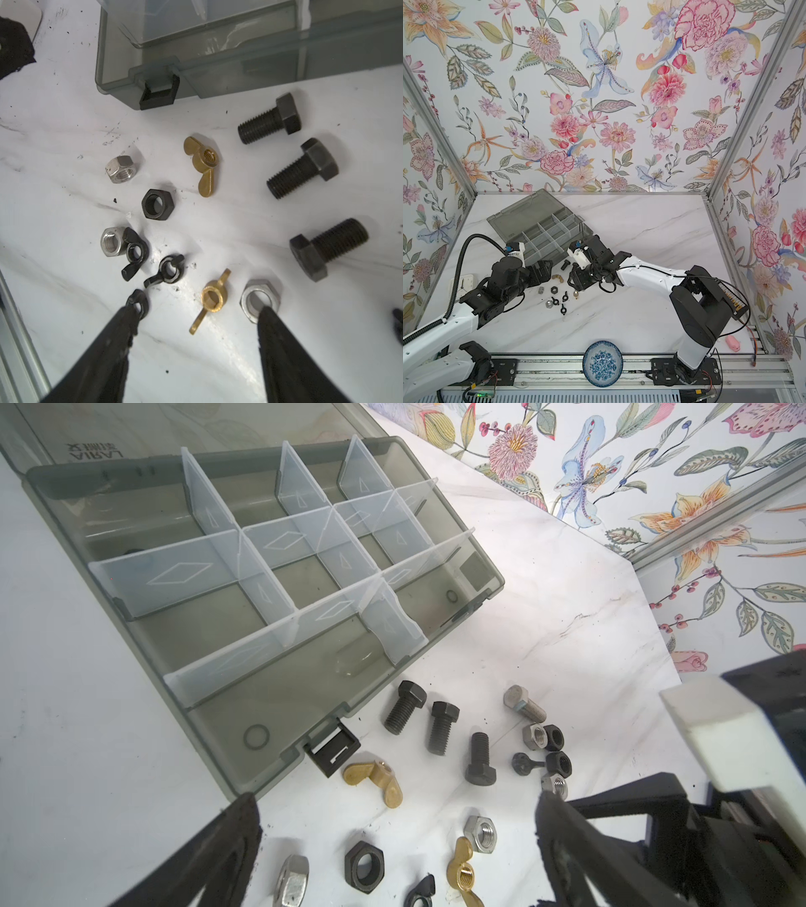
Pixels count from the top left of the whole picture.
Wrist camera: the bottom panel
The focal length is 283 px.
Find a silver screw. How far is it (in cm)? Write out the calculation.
Position in the image: (523, 703)
Endpoints: (506, 690), (546, 717)
Size in the image = √((546 - 506)² + (717 - 690)²) = 48 px
Actual size ≈ 5.3 cm
Distance = focal length × actual size / size in the image = 283 × 5.3 / 48 = 31.2 cm
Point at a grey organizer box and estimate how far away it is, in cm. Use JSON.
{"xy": [243, 699], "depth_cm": 19.3}
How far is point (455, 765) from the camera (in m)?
0.255
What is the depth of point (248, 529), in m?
0.179
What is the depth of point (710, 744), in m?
0.094
